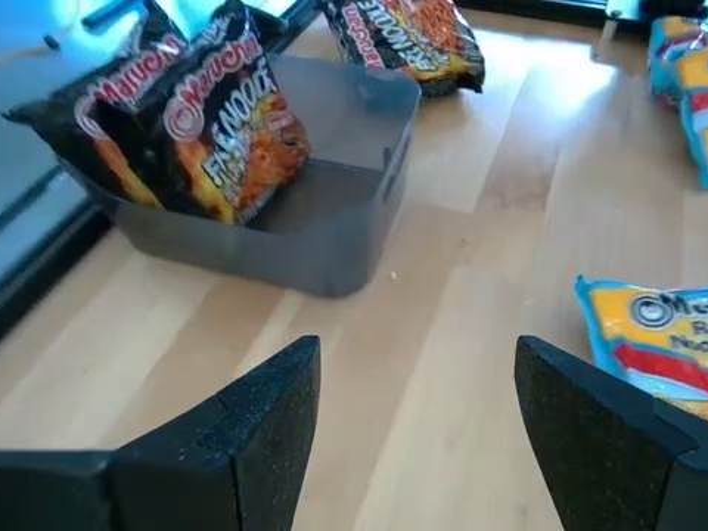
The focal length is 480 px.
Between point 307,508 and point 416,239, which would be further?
point 416,239

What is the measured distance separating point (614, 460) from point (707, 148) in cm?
37.1

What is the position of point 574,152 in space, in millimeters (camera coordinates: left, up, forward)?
(-179, 92, 380)

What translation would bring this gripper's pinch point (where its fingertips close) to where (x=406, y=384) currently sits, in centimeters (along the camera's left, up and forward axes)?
(-1.5, -4.7, 15.9)

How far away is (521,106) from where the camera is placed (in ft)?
1.386

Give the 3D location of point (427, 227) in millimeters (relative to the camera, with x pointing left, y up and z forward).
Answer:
(-52, 27, 339)

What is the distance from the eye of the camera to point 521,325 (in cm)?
28.6

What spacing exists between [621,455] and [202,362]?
25.4 cm

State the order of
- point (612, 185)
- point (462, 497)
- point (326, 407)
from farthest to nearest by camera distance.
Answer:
point (612, 185) > point (326, 407) > point (462, 497)

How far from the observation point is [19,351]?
294 mm

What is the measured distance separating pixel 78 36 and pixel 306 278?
2657mm

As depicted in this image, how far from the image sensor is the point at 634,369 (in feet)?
0.770

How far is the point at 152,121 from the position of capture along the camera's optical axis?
0.262 m

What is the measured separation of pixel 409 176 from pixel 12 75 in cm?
245.2

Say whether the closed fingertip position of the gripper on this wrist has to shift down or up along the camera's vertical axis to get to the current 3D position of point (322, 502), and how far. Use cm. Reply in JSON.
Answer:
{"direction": "down", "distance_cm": 9.6}

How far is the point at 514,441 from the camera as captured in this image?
0.244 meters

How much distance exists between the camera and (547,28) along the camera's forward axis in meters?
0.507

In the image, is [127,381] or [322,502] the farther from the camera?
[127,381]

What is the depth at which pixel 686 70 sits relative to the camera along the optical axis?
35.8cm

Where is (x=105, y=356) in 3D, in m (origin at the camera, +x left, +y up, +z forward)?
(0.149, -0.054, 0.289)

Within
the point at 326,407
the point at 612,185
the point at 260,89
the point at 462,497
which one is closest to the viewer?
the point at 462,497

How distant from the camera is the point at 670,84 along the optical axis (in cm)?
38.0

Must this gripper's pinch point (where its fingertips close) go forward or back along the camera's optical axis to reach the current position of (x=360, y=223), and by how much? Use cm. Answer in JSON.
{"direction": "forward", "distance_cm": 15.0}

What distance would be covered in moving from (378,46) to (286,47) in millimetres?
129

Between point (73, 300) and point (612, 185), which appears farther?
point (612, 185)

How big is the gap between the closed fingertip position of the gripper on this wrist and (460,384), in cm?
17.0

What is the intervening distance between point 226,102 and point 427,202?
0.155 m
